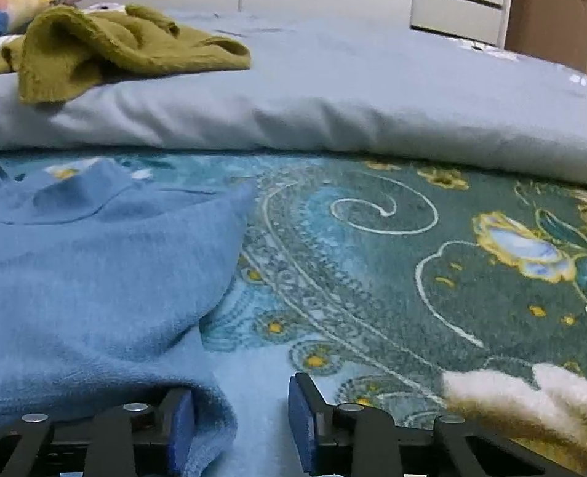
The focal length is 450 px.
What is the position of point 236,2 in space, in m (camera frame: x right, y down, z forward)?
(-0.187, -0.873, 1.533)

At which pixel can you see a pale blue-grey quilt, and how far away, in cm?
[312,103], 36.8 cm

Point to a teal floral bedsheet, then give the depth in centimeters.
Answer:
[466, 257], 26.1 centimeters

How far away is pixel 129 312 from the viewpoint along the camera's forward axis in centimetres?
15.6

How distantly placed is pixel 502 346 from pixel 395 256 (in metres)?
0.082

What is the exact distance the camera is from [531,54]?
9.273 ft

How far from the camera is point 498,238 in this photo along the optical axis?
0.942ft

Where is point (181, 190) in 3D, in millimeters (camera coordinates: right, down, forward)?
(-73, -32, 296)

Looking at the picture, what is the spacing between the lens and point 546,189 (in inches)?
14.61

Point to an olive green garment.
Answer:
[122,48]

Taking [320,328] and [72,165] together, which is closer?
[320,328]

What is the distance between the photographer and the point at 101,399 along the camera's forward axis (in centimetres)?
11.8

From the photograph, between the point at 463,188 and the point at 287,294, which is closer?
the point at 287,294

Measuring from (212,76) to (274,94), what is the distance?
0.081m

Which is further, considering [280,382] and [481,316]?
[481,316]

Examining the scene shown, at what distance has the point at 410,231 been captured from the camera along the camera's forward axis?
0.282 meters

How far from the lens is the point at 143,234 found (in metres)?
0.201

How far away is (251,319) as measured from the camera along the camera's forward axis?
19.9 centimetres

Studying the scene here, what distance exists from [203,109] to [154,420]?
308mm

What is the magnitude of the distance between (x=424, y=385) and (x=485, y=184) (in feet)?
0.795
